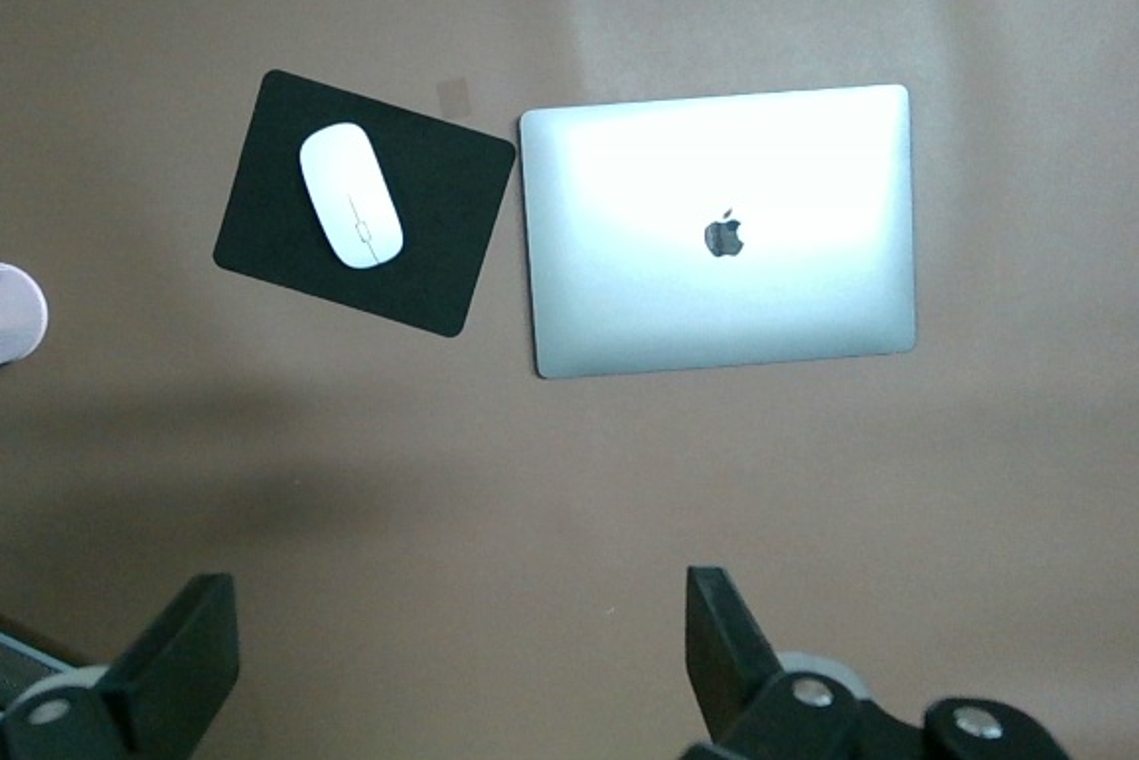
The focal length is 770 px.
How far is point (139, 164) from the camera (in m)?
0.605
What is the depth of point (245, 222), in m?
0.608
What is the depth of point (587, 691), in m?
0.643
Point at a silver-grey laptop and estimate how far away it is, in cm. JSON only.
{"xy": [707, 229], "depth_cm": 60.0}
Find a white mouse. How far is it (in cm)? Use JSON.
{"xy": [342, 174], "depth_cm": 58.1}
